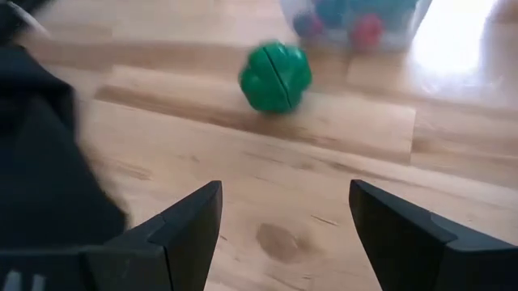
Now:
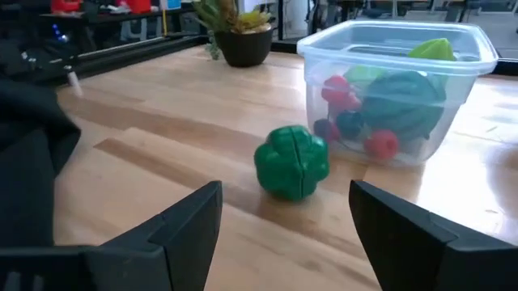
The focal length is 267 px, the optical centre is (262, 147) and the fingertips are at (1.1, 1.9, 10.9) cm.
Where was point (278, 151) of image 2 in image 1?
[259, 75]
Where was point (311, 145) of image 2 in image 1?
[289, 60]
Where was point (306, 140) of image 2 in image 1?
[283, 56]
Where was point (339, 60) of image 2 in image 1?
out of view
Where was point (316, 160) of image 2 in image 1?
[296, 73]
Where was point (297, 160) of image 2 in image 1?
[278, 80]
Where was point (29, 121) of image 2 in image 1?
[22, 92]
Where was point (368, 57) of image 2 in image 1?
out of view
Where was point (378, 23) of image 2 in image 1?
out of view
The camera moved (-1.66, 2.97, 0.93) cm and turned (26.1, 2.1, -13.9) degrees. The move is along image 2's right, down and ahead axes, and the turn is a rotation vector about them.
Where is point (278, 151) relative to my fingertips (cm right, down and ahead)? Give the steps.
Same point in image 1: (259, 75)
Lens distortion: small
Corrected for the turn = (259, 75) rotated by (-26.1, -2.1, 13.9) degrees = (252, 198)
Shift in y = 198 - 151 = 47 px
Pixels from centre = 198 - 147 = 51 px
Depth = (focal length * move down - pixels from centre * move ahead) / shift = (267 * 2.97 - 51 * 0.93) / 47 = (792.99 - 47.43) / 47 = 745.56 / 47 = 15.9 cm
Right of the camera = (x - centre x) * depth / focal length = (278 - 262) * 15.9 / 267 = 1.0 cm
Down from the camera = (y - centre y) * depth / focal length = (151 - 147) * 15.9 / 267 = 0.2 cm
Offset = (right, down, depth) - fingertips = (1.0, 0.2, 15.9) - (1.1, 1.9, 10.9) = (-0.1, -1.7, 5.0) cm
Is that point where the fingertips would close? no
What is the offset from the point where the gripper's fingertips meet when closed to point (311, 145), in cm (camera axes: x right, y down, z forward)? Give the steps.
Same point in image 1: (289, 60)
Lens distortion: small
Corrected for the turn = (289, 60) rotated by (-26.1, -2.1, 13.9) degrees = (283, 191)
Shift in y = 191 - 145 = 46 px
Pixels from centre = 191 - 147 = 44 px
Depth = (focal length * move down - pixels from centre * move ahead) / shift = (267 * 2.97 - 44 * 0.93) / 46 = (792.99 - 40.92) / 46 = 752.07 / 46 = 16.3 cm
Right of the camera = (x - centre x) * depth / focal length = (311 - 262) * 16.3 / 267 = 3.0 cm
Down from the camera = (y - centre y) * depth / focal length = (145 - 147) * 16.3 / 267 = -0.1 cm
Offset = (right, down, depth) - fingertips = (3.0, -0.1, 16.3) - (1.1, 1.9, 10.9) = (1.9, -2.0, 5.4) cm
Is that point where the fingertips would close? no
